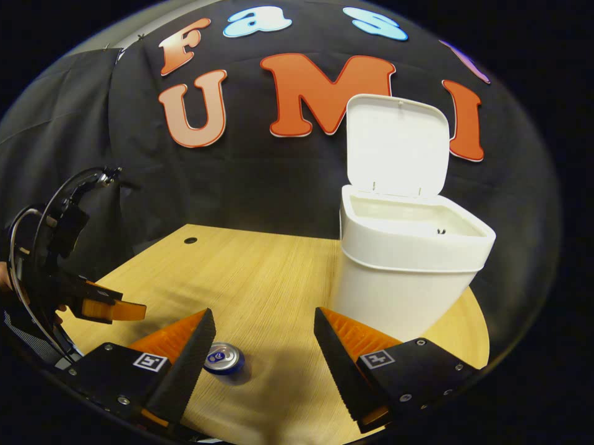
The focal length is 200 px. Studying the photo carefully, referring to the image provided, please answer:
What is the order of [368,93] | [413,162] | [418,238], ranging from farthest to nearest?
[368,93] → [413,162] → [418,238]

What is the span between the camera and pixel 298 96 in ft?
1.376

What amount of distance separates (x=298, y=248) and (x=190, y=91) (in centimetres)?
69.5

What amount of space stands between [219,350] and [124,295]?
1.320 feet

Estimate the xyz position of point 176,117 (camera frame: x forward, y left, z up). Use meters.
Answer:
(0.500, 0.395, 0.425)

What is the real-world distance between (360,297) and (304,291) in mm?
268

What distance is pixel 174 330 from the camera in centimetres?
8.9

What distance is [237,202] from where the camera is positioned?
67.2 centimetres

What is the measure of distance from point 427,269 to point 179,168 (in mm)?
793

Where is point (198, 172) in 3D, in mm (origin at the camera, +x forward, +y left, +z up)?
(627, 345, 208)

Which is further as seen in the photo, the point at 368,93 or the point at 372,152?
the point at 368,93

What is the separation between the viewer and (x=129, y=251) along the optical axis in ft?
2.114

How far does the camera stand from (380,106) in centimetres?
24.5

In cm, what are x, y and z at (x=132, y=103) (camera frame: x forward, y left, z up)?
(40.8, 57.5, 52.9)

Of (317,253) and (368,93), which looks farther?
(317,253)

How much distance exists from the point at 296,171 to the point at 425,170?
1.196ft

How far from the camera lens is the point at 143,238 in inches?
27.65

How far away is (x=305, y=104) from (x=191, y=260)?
623 millimetres

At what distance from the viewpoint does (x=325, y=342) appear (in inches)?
4.30

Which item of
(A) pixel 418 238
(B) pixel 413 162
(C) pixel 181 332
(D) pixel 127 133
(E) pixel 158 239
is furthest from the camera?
(E) pixel 158 239

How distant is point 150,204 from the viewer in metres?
0.684

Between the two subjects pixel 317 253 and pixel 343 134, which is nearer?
pixel 343 134

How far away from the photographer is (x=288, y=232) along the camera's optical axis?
701 millimetres
